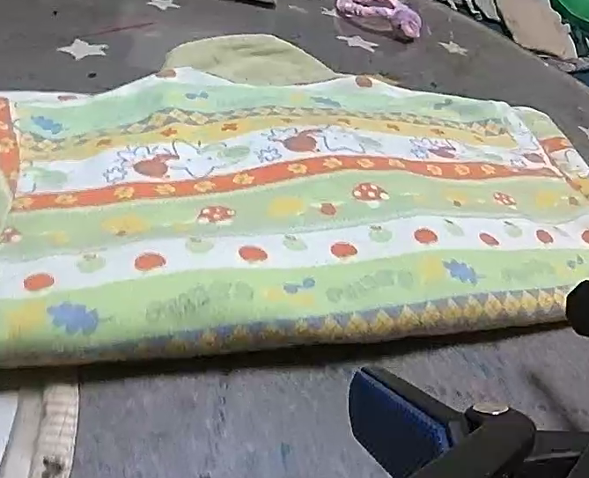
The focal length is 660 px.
### Along the camera's depth axis, how much farther is the point at column 389, row 26 than the point at column 240, row 295?
about 10.7 inches

### How distant is the point at column 530, row 344 from the point at column 25, row 355?
about 7.4 inches

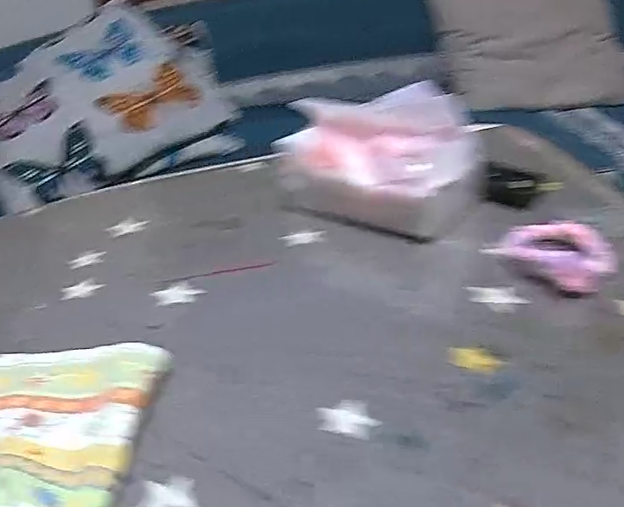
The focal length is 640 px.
### How distant is the point at column 321, row 200 from the point at column 310, row 142?
about 1.7 inches

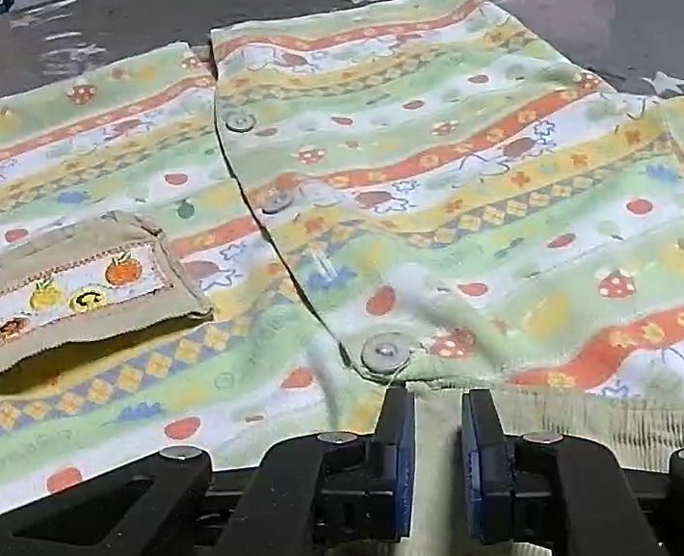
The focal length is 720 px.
### How distant is the point at column 650, row 346 from the point at column 237, row 54?
about 9.9 inches

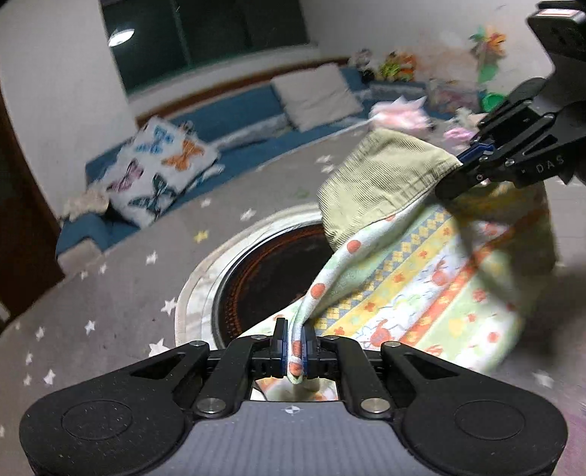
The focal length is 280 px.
### How distant is the point at column 404, row 266 from the point at column 510, row 124?
about 5.8 inches

